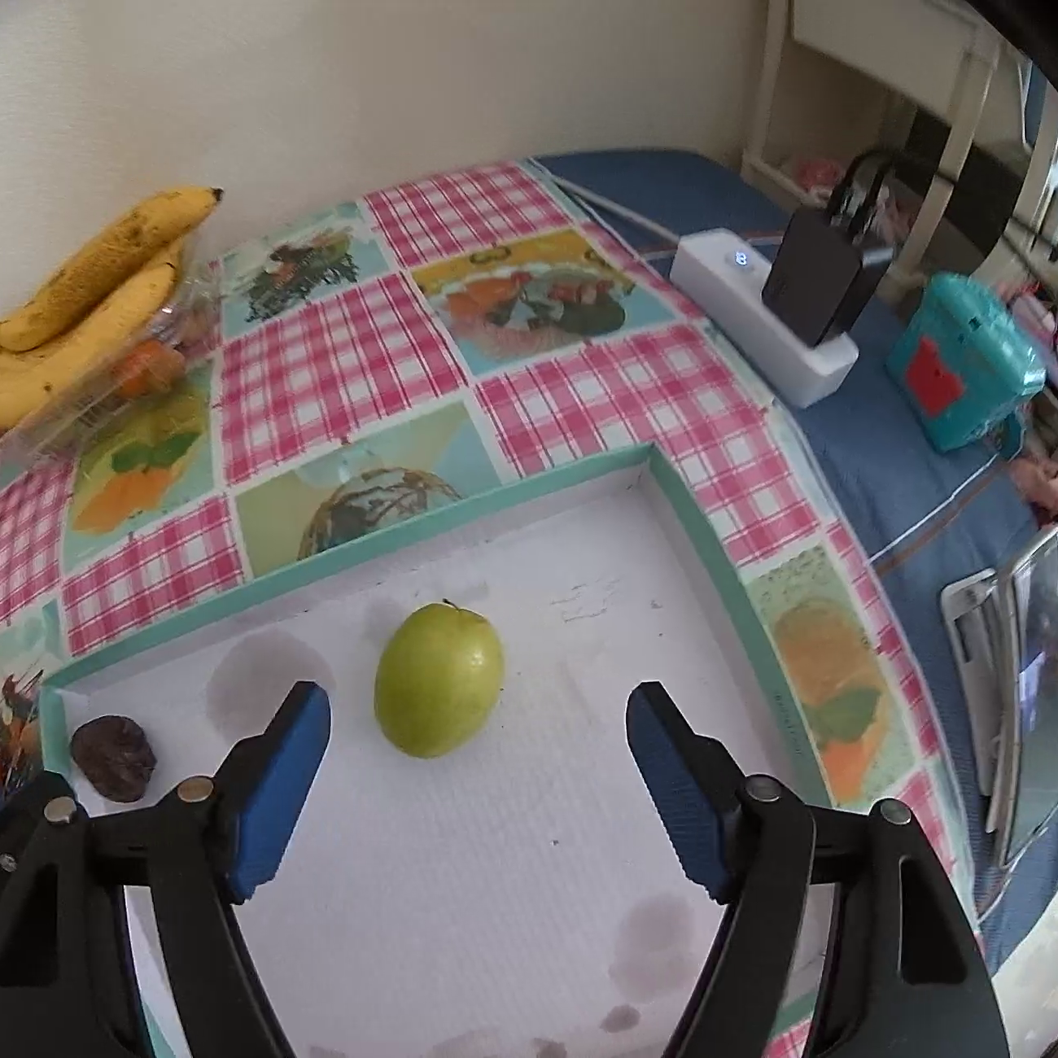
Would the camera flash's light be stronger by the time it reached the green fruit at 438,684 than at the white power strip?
yes
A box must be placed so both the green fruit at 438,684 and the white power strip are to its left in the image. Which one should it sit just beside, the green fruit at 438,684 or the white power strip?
the white power strip
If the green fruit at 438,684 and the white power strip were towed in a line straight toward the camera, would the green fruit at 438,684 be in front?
yes
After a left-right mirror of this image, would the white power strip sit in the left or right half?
left
